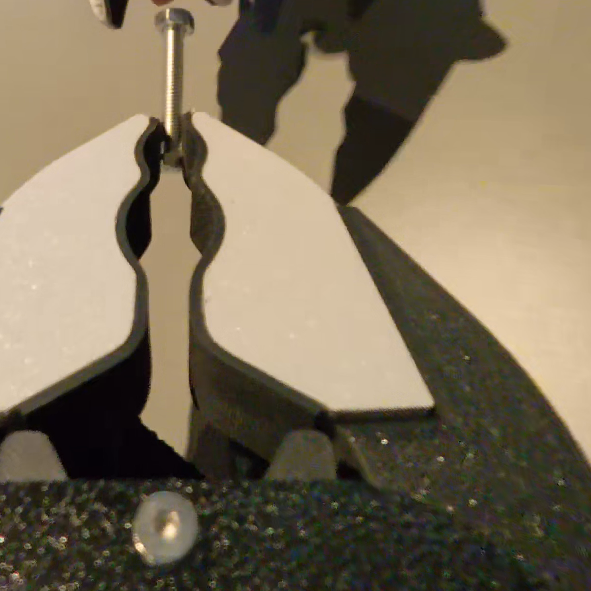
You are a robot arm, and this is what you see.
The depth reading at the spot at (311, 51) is 208 mm.
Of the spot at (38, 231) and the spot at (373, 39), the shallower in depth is the spot at (38, 231).
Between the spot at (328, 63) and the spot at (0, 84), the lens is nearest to the spot at (328, 63).
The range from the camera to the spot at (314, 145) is 191 mm.
